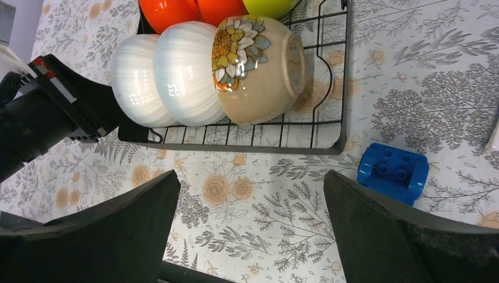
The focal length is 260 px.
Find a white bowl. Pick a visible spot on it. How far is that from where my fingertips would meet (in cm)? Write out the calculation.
Where the fingertips would meet: pixel (250, 175), depth ~ 14.9 cm
White bowl: pixel (182, 56), depth ~ 24.8 cm
Ahead = object depth - fingertip depth = 24.8 - 14.9 = 9.9 cm
Right of the fingertips ~ -6.7 cm
Down from the fingertips ~ -10.4 cm
Straight-line distance = sqrt(ahead**2 + right**2 + down**2) = sqrt(9.9**2 + (-6.7)**2 + (-10.4)**2) = 15.8 cm
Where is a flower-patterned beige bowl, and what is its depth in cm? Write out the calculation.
Location: (257, 52)
Edges: (253, 15), (265, 121)
Apparent size = sqrt((265 - 253)**2 + (121 - 15)**2) = 107 px
Physical size ~ 9.7 cm
Depth = focal length * physical size / apparent size = 260 * 9.7 / 107 = 23.6 cm
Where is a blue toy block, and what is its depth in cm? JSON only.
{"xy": [392, 172], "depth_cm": 24.0}
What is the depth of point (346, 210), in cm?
11.4
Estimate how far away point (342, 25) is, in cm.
30.7
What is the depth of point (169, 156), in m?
0.39
